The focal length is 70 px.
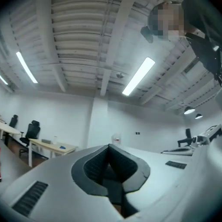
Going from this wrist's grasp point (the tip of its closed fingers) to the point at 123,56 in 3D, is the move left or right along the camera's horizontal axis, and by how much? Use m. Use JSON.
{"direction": "right", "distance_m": 0.315}

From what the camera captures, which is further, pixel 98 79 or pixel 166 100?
pixel 166 100

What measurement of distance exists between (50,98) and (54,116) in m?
0.895

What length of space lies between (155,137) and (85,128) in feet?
10.290

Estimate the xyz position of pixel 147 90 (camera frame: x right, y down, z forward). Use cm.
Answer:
(158.4, -87.7, 251.6)

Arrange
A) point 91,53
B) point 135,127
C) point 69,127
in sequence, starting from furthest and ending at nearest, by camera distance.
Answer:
point 135,127
point 69,127
point 91,53

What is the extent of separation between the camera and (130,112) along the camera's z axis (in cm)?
279.1

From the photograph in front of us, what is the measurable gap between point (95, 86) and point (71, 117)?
1.529 metres

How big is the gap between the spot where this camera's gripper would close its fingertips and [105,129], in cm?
208.5

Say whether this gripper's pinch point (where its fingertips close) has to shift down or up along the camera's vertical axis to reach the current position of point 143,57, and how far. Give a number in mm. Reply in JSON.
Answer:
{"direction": "up", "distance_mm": 1483}

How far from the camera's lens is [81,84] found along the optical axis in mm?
2393

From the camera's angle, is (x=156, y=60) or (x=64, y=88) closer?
(x=156, y=60)

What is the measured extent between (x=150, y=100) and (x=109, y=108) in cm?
226.6

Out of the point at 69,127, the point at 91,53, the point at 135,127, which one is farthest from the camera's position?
the point at 135,127

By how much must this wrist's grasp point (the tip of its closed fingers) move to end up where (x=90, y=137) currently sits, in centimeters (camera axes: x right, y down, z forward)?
(-64.7, 78.2, 175.5)

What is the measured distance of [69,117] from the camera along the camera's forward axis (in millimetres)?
2119

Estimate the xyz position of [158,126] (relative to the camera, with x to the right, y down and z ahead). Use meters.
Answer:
(2.447, 0.795, 2.914)

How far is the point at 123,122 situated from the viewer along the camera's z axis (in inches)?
100.40

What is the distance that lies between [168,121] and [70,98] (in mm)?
5324

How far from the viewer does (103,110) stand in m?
2.318

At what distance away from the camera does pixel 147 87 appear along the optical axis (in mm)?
2363

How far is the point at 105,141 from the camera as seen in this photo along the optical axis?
1.991 metres

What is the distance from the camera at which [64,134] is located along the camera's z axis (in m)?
1.877

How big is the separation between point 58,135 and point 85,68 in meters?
2.430

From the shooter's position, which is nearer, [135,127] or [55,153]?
[55,153]

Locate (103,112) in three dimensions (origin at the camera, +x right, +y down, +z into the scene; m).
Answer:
(-0.253, 0.039, 2.299)

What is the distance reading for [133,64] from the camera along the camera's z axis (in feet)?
5.157
